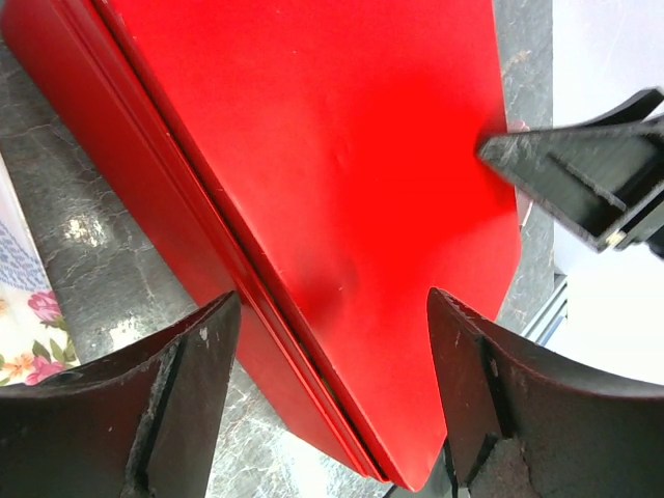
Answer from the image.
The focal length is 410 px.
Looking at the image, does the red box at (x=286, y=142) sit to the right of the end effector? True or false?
False
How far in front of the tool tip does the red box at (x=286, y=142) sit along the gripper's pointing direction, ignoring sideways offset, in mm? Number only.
26
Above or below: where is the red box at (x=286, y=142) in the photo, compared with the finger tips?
Above
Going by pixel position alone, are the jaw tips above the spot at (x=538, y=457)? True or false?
True
